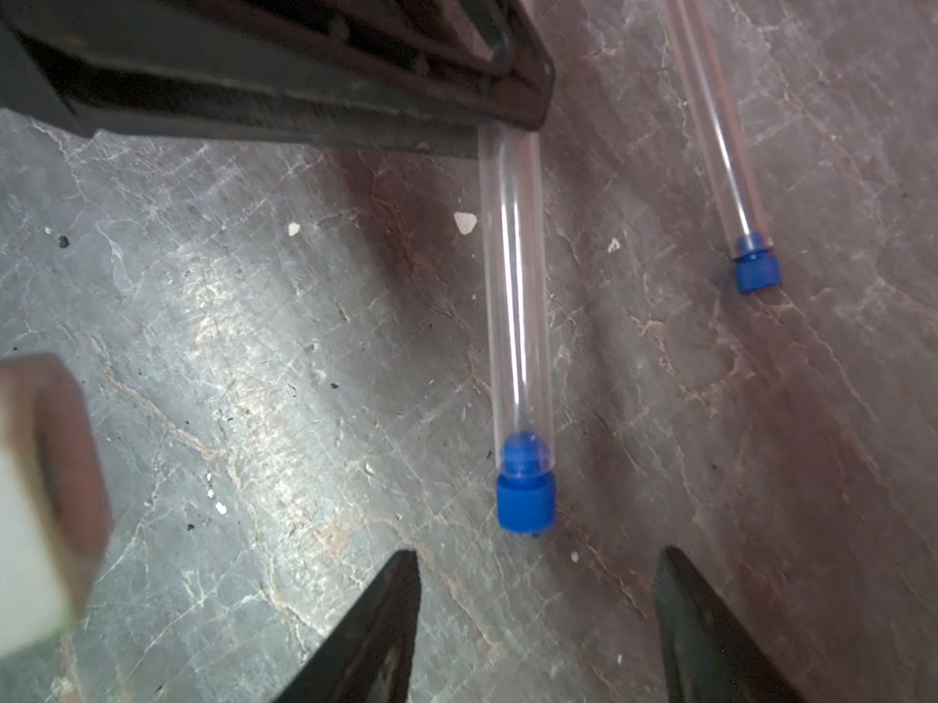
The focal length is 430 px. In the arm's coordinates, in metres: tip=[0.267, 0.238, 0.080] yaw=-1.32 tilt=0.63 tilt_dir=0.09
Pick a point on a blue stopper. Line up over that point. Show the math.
Blue stopper: pixel (527, 479)
Going straight down, the gripper lands at: (512, 511)
Gap right in the image ~ 0.000 m
Gap up in the image ~ 0.020 m
Image right, in the arm's axes = (cos(yaw), sin(yaw)) = (cos(-1.32), sin(-1.32)) = (0.248, -0.969)
Image up, in the arm's axes = (-sin(yaw), cos(yaw)) = (0.969, 0.248)
Move = gap right * image right + gap up * image up = 0.000 * (0.248, -0.969) + 0.020 * (0.969, 0.248) = (0.019, 0.005) m
Goal = tip + move = (0.267, 0.238) + (0.019, 0.005) = (0.286, 0.243) m
Distance to move = sqrt(0.019**2 + 0.005**2) = 0.01965 m
Lined up to begin with (within 0.02 m)? 0.01965 < 0.02, so yes
